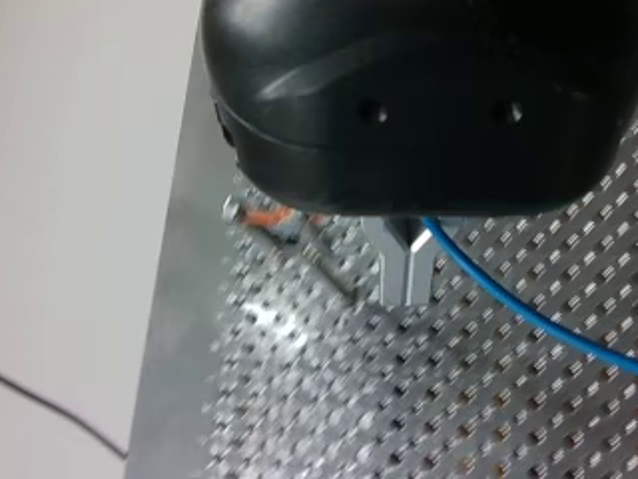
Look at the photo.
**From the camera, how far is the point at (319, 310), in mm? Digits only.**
392

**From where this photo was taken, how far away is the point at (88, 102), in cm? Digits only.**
50.1

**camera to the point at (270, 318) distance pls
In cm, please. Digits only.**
39.9

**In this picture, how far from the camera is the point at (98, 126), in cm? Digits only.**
49.1

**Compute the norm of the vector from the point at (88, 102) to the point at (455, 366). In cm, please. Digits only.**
35.2

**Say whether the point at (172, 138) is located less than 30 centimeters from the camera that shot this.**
no

